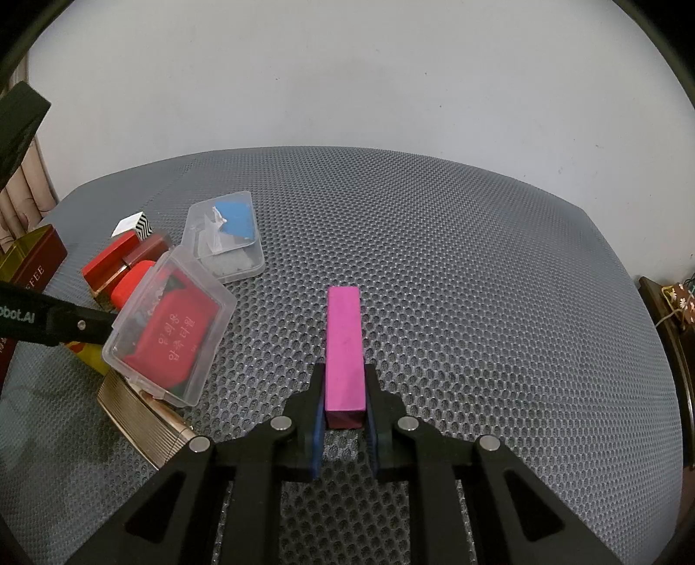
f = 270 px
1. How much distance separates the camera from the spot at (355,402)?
It's 0.100 m away.
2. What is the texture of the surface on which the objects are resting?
A grey, honeycomb-like mesh texture.
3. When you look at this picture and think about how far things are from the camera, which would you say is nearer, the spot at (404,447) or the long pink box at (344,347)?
That would be the spot at (404,447).
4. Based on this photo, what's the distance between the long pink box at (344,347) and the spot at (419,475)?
About 0.070 m apart.
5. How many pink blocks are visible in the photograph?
There is one pink block.
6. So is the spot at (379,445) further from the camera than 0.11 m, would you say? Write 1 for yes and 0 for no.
0
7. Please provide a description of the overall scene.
A pink block is positioned between the black jaws of a gripper, above a grey textured surface. To the left is a cluster of small items, including clear plastic cases, red objects and a metallic gold-toned object. A plain, pale wall stands in the background.
